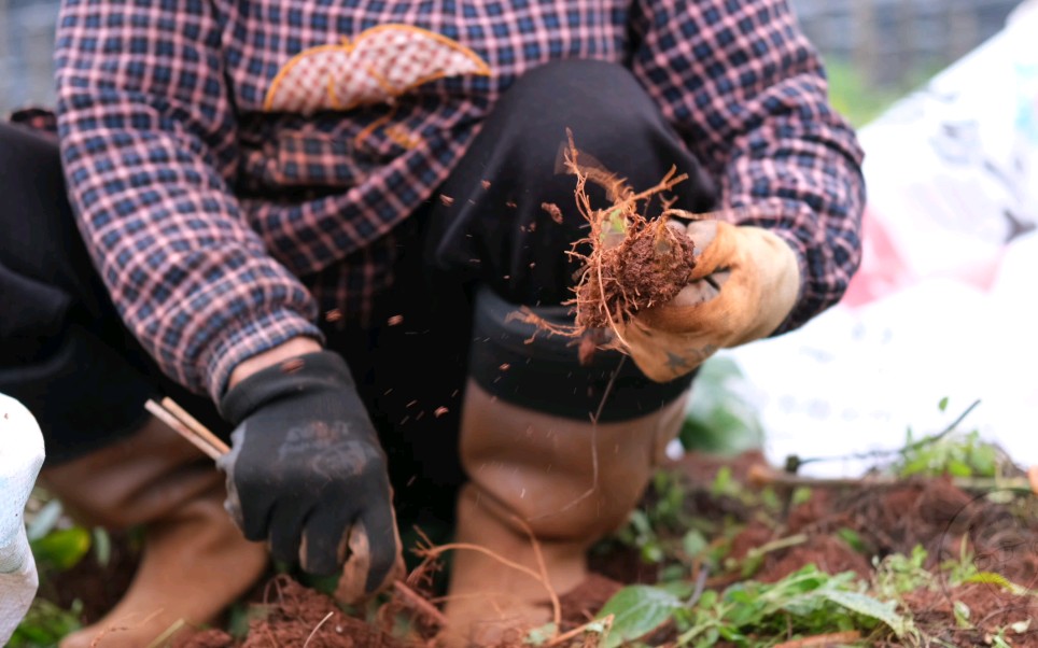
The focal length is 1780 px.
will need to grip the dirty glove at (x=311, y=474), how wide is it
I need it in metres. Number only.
0.11
